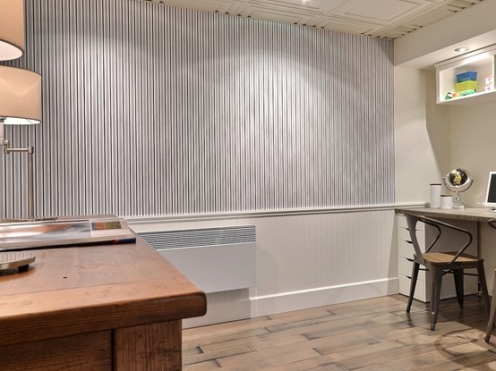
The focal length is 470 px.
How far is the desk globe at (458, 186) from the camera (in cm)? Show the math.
Edges: (458, 167), (458, 208)
True size: about 39.2 cm
Apparent size = 208 - 167 = 41 px
Distance from the camera = focal length * true size / apparent size = 470 * 39.2 / 41 = 449.4 cm
